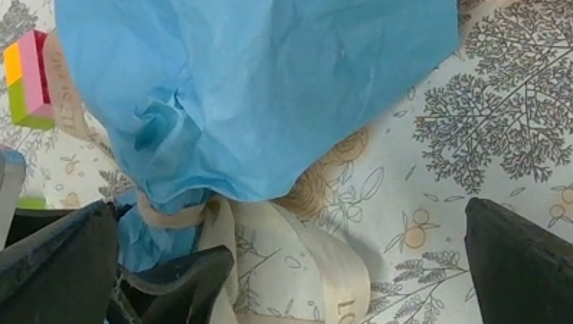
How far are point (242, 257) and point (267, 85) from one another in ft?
0.478

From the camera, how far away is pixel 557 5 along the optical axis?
0.952 ft

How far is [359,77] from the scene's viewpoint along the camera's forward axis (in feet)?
0.923

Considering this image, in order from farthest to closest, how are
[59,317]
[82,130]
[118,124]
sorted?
1. [82,130]
2. [118,124]
3. [59,317]

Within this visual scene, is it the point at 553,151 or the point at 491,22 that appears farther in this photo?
the point at 491,22

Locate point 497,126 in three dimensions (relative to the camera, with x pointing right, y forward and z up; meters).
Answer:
(0.102, 0.301, 0.018)

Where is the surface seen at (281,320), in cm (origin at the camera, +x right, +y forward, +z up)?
(-0.3, 35.5, -8.9)

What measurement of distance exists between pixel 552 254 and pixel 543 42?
21.8 centimetres

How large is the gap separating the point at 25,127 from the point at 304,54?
1.083 ft

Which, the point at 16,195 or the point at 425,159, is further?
the point at 425,159

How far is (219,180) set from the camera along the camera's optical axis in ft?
0.959

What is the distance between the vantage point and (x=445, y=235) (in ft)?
1.015

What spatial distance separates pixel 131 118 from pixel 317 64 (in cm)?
10.4

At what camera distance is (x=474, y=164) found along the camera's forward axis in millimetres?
305

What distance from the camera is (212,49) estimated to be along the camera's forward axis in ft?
0.850

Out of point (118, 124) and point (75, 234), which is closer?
point (75, 234)

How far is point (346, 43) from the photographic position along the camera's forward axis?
10.58 inches

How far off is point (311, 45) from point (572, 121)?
126 millimetres

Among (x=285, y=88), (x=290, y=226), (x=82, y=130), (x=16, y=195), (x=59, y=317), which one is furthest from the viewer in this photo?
(x=82, y=130)

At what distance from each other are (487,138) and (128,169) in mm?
178

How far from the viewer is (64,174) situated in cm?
47.4

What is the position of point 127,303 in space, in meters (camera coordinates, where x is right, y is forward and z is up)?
(-0.062, 0.244, -0.055)

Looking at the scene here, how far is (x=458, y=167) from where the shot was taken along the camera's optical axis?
0.309 m
